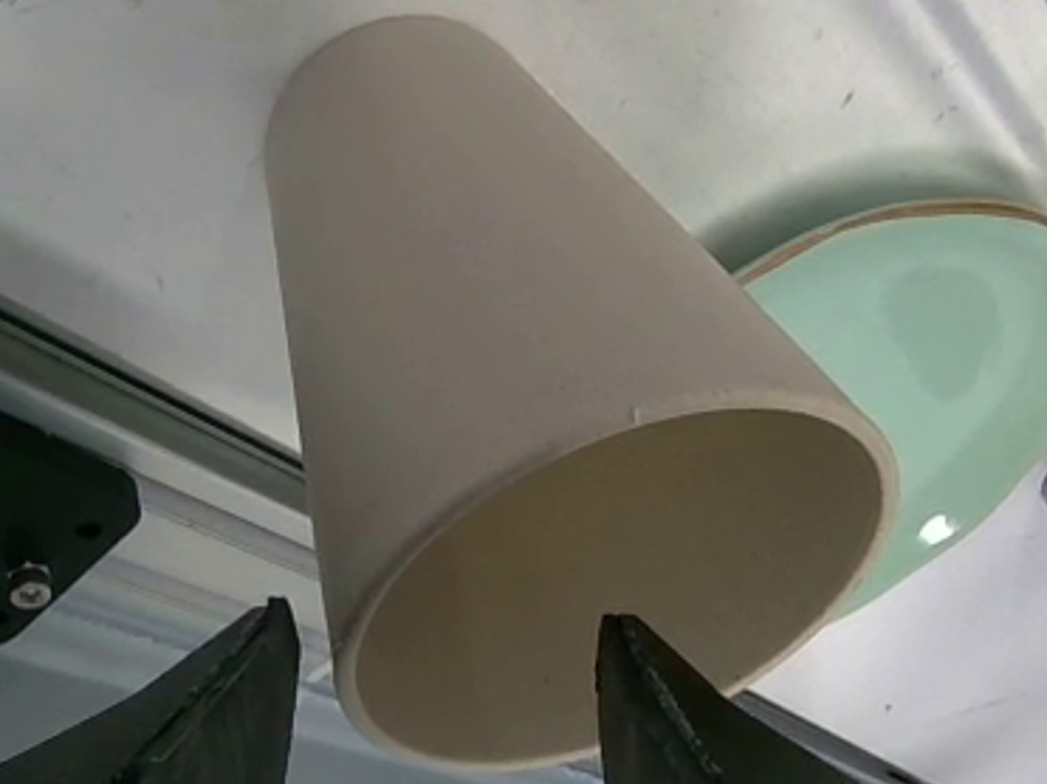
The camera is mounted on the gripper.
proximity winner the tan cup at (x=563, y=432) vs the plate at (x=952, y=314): tan cup
